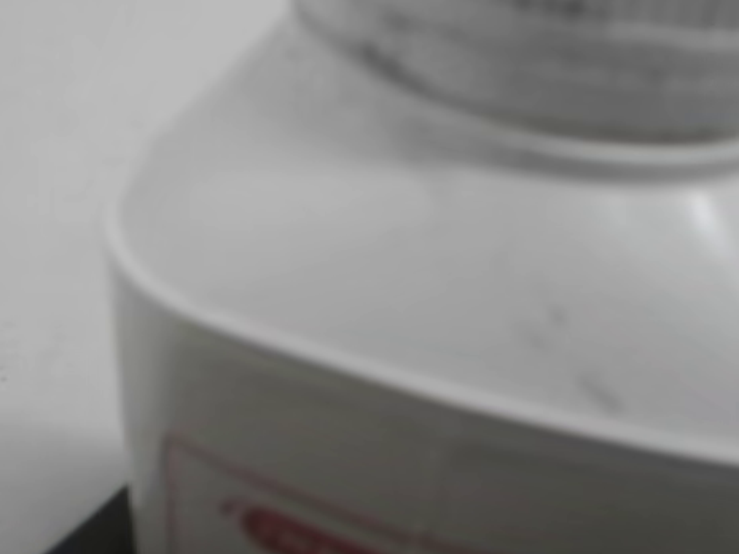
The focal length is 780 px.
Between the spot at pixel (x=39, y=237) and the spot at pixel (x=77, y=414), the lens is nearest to the spot at pixel (x=77, y=414).
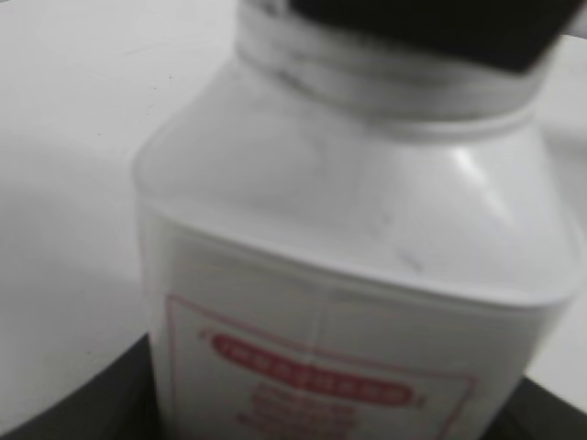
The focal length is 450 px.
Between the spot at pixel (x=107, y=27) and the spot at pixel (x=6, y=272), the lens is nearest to the spot at pixel (x=6, y=272).
